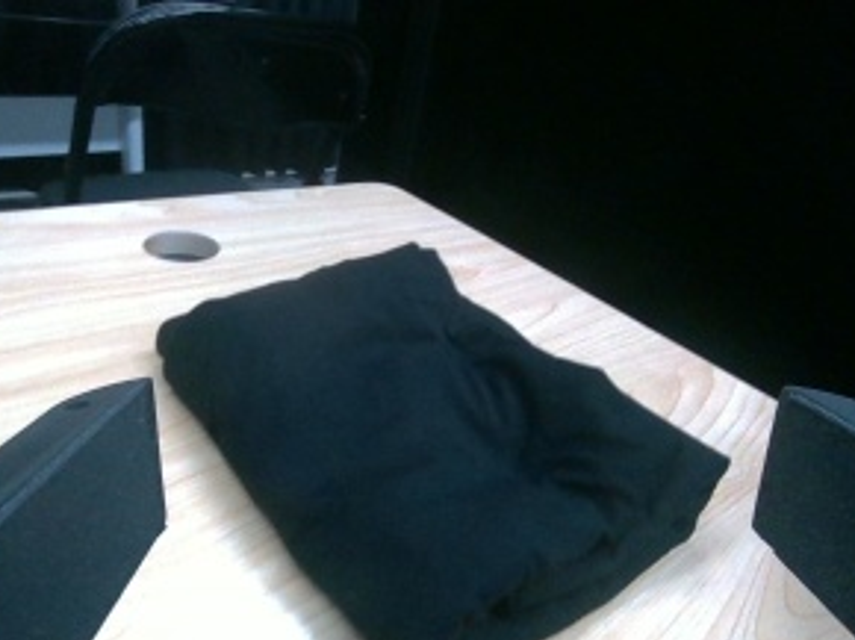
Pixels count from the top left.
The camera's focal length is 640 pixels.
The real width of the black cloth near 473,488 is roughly 7.6 in.
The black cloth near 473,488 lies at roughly 9.3 in from the camera.
